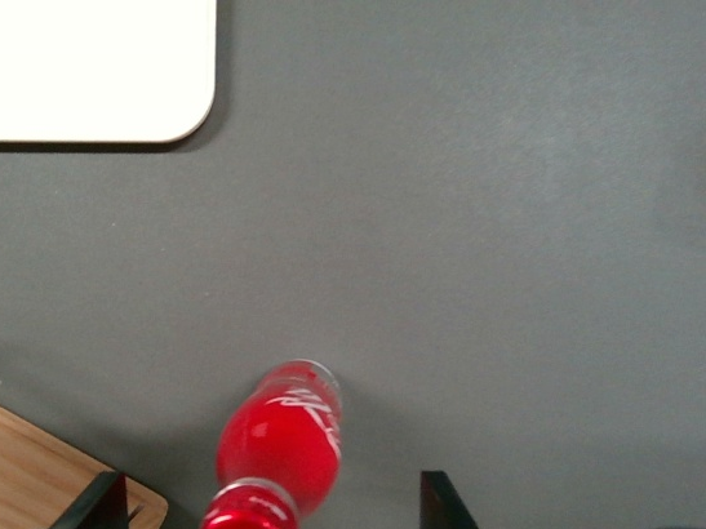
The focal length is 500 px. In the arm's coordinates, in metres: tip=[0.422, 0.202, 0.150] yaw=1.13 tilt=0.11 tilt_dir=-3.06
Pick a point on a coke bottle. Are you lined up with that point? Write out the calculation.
Coke bottle: pixel (276, 458)
Spot straight below the gripper: (267, 481)
Gap right in the image ~ -0.001 m
Gap up in the image ~ -0.004 m
Image right, in the arm's axes = (cos(yaw), sin(yaw)) = (cos(1.13), sin(1.13)) = (0.427, 0.904)
Image up, in the arm's axes = (-sin(yaw), cos(yaw)) = (-0.904, 0.427)
Move = gap right * image right + gap up * image up = -0.001 * (0.427, 0.904) + (-0.004) * (-0.904, 0.427) = (0.003, -0.003) m
Goal = tip + move = (0.422, 0.202) + (0.003, -0.003) = (0.425, 0.199) m
Length of the move = sqrt(0.003**2 + (-0.003)**2) = 0.004 m
Lined up (within 0.02 m)? 0.004 < 0.02, so yes
